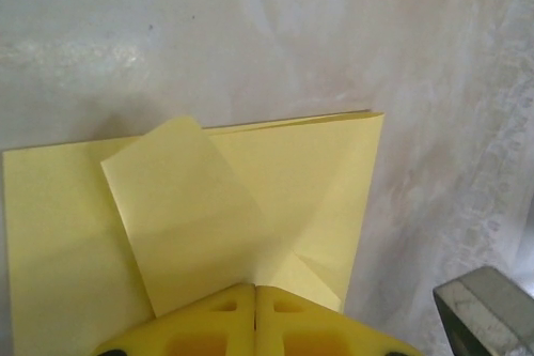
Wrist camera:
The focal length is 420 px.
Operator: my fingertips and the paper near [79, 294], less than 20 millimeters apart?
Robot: nope
